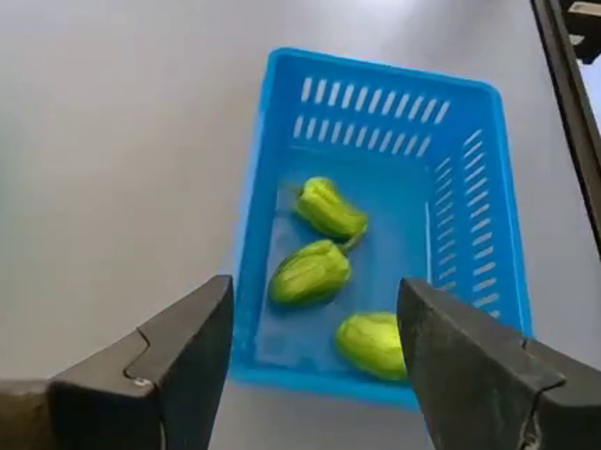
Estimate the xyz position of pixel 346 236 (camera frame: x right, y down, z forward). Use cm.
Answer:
(2.2, 0.6, 22.5)

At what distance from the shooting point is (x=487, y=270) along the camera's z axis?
19.7 cm

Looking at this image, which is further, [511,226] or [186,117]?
[186,117]

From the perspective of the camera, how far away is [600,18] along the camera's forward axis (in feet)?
1.832

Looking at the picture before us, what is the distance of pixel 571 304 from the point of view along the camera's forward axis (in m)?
0.247

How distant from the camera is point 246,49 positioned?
0.287 metres

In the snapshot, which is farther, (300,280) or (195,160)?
(195,160)

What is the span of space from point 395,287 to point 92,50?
0.226 metres

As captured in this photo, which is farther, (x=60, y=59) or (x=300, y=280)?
(x=60, y=59)

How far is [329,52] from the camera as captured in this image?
0.975ft

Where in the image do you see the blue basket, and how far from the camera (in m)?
(379, 219), 0.246 m

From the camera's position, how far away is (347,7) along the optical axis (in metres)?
0.318

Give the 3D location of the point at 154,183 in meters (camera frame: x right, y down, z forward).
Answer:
(-0.078, -0.022, 0.236)

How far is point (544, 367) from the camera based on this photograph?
6.6 cm

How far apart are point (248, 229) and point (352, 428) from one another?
10.2 centimetres

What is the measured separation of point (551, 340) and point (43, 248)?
0.846ft

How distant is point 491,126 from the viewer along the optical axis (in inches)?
8.57

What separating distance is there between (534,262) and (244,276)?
0.169 m
